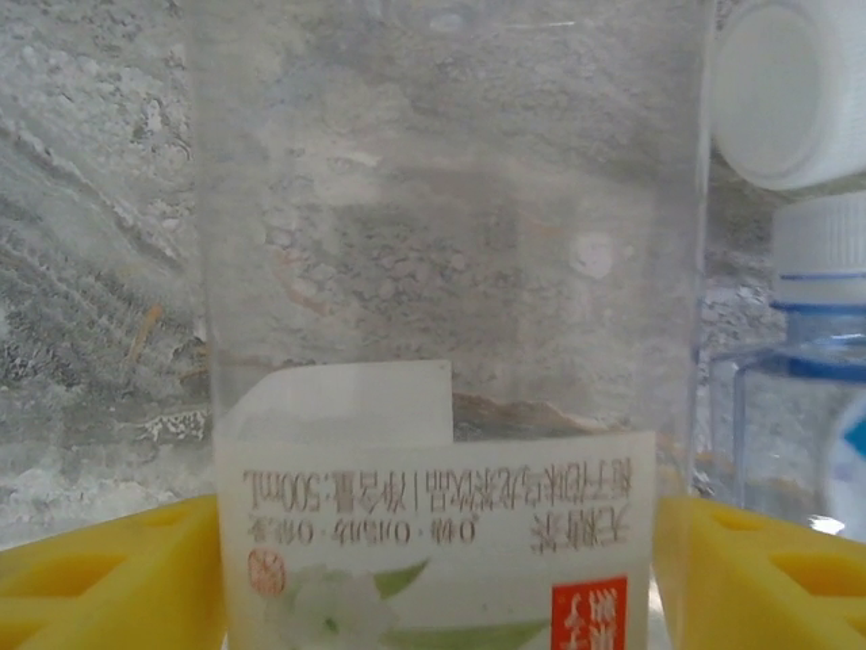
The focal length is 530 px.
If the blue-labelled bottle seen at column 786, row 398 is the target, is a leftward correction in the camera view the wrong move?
yes
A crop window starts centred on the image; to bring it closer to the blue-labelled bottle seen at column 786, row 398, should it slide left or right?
right
